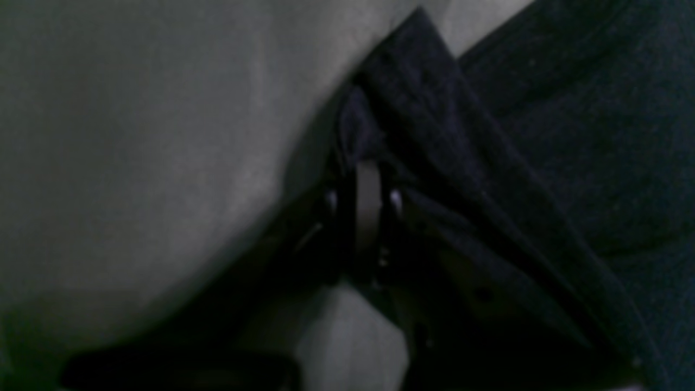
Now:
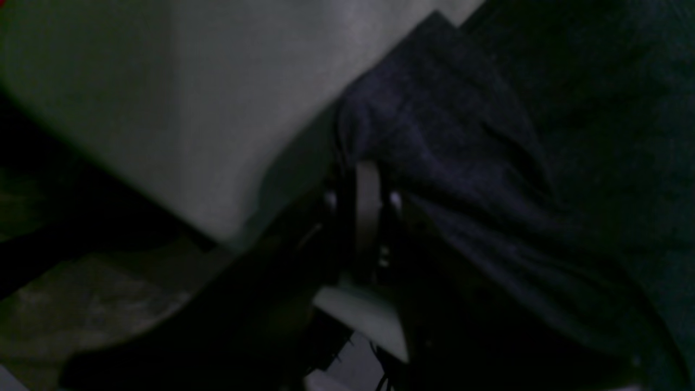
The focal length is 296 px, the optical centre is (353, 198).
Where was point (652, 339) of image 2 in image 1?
out of view
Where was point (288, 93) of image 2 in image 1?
[76, 237]
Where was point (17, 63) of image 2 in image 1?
out of view
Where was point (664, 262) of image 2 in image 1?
out of view
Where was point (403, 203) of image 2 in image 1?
on the gripper
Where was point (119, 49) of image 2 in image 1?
out of view
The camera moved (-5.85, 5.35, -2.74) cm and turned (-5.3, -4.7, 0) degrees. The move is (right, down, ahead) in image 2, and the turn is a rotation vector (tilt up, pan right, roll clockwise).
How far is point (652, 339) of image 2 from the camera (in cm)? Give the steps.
In image 1: out of view, so can't triangulate
Estimated depth: about 17.5 cm
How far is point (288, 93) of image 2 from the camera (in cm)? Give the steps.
In image 1: (76, 237)
Lens distortion: small
Without the rotation = (76, 237) rotated by (5.3, 4.7, 0) degrees = (120, 208)
Parallax in x = 120 - 288 = -168 px
Pixels from centre = 120 - 353 = -233 px
Depth = (focal length * move right - pixels from centre * move ahead) / parallax = (296 * (-5.85) - (-233) * (-2.74)) / (-168) = (-1731.6 - 638.42) / (-168) = -2370.02 / (-168) = 14.1 cm
